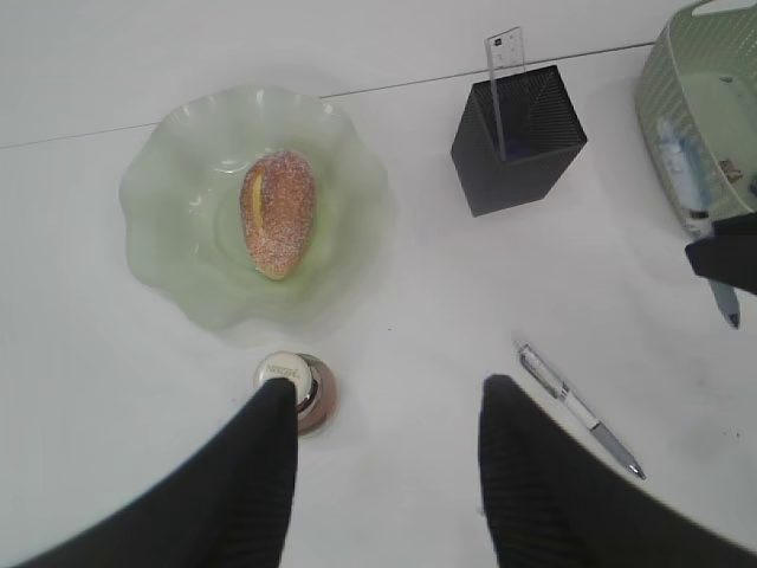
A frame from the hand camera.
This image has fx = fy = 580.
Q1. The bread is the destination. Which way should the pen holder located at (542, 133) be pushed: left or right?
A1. left

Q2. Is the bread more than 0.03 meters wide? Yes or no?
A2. yes

